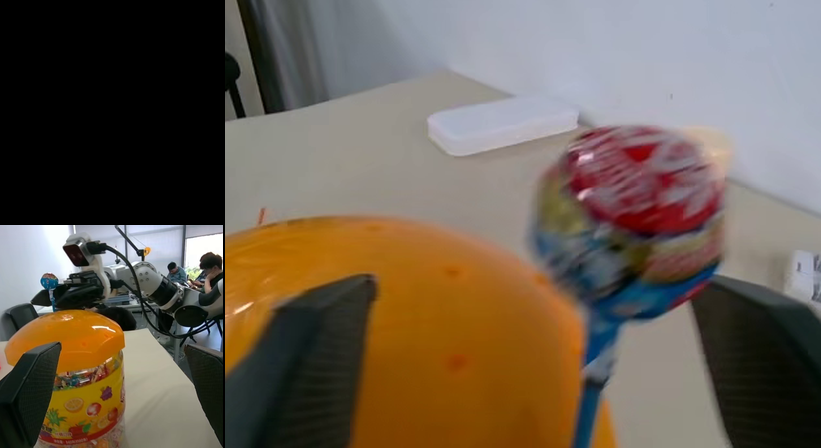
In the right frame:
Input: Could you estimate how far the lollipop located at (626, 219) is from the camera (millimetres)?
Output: 75 millimetres
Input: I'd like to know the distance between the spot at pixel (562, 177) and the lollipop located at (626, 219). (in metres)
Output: 0.012 metres
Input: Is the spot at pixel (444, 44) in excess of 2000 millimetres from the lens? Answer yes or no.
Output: No
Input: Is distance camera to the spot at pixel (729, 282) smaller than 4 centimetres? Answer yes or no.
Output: No
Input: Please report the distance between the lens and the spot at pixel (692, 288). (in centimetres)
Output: 8.0 centimetres
